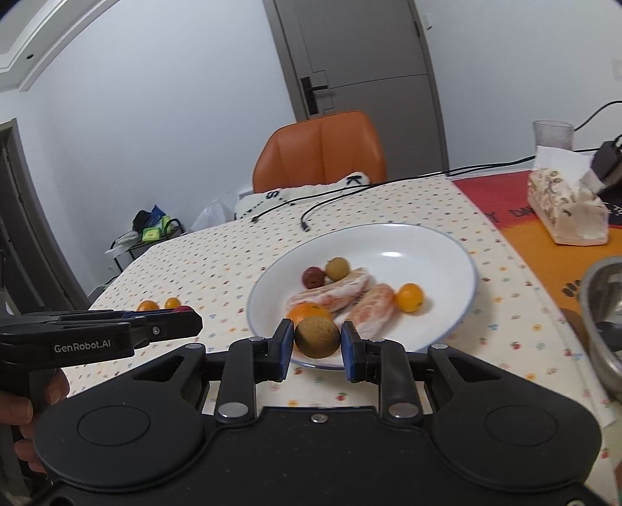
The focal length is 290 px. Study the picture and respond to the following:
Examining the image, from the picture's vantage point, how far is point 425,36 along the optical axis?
4.149 feet

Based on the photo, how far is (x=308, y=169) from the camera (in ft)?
3.15

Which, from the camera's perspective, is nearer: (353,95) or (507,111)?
(507,111)

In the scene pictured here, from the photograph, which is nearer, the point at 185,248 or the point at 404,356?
the point at 404,356

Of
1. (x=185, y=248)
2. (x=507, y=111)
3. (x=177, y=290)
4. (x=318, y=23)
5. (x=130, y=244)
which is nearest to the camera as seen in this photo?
(x=177, y=290)

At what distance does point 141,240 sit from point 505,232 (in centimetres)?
207.7

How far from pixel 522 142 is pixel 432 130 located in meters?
0.85

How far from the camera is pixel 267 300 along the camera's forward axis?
278 millimetres

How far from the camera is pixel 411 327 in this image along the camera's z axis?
22.7 centimetres

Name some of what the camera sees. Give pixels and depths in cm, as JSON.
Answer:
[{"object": "round brown fruit", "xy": [317, 336], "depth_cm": 12.6}]

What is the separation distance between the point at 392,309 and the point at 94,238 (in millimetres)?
2747

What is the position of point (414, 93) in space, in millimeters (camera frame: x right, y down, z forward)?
(570, -978, 1476)

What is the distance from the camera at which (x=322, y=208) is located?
546 mm

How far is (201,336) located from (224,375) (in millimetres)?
254

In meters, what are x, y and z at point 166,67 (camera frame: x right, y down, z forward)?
(-1.003, -1.234, 1.400)

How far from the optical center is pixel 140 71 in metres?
1.39

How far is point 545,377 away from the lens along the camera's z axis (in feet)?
0.48

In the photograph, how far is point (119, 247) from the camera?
177.4 centimetres
